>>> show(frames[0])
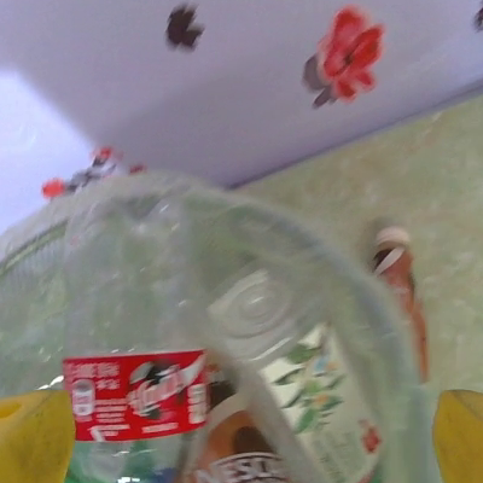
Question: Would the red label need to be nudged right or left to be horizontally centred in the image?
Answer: right

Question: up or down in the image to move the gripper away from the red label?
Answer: up

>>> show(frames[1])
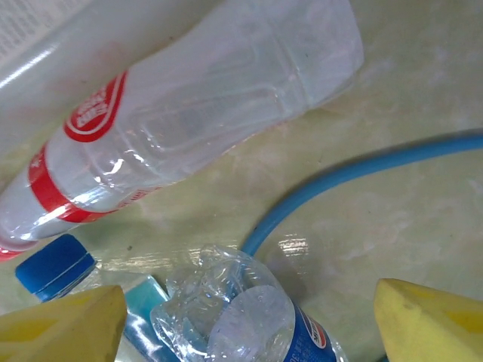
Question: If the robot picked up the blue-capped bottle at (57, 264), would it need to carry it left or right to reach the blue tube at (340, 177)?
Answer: right

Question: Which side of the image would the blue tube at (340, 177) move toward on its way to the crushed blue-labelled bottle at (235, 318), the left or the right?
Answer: left

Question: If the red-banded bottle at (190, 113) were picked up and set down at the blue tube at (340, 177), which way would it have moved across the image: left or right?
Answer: right

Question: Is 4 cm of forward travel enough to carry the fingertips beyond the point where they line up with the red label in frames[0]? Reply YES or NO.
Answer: NO

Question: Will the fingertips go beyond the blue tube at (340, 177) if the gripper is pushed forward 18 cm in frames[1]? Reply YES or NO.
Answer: YES

